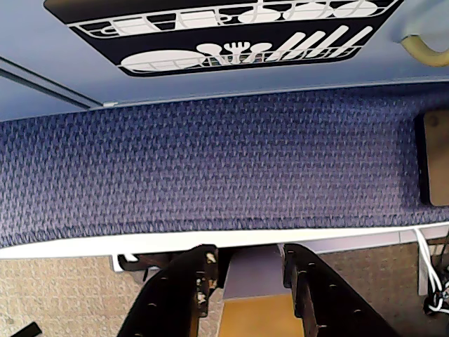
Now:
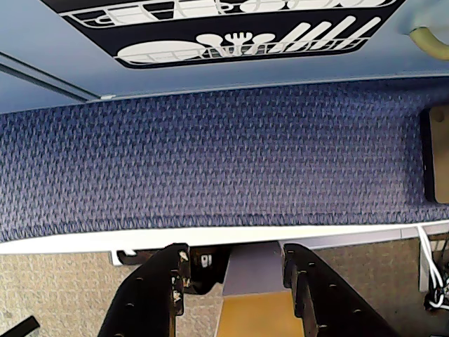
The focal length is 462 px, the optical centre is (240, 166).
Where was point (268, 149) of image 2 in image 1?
[266, 154]
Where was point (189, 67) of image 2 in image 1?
[189, 75]
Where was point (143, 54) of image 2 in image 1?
[145, 63]
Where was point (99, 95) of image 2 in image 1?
[102, 103]
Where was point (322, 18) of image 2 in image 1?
[316, 28]
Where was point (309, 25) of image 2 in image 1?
[304, 34]
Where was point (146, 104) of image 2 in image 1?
[148, 111]
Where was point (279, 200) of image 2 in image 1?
[278, 204]
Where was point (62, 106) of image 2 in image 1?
[64, 113]
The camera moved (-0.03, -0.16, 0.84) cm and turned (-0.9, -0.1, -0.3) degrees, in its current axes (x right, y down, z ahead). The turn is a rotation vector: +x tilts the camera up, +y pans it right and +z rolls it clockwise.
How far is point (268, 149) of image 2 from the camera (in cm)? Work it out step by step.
In image 1: (266, 154)
Lens distortion: small
Corrected for the turn = (266, 154) rotated by (0.9, 0.1, 0.3) degrees = (267, 147)
Parallax in y = 147 − 149 = -2 px, too small to triangulate
Estimated depth ≈ 34.1 cm
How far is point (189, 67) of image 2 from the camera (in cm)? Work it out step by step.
In image 1: (189, 75)
Lens distortion: small
Corrected for the turn = (189, 75) rotated by (0.9, 0.1, 0.3) degrees = (190, 67)
Parallax in x = 190 − 189 = 1 px, too small to triangulate
Estimated depth ≈ 25.3 cm
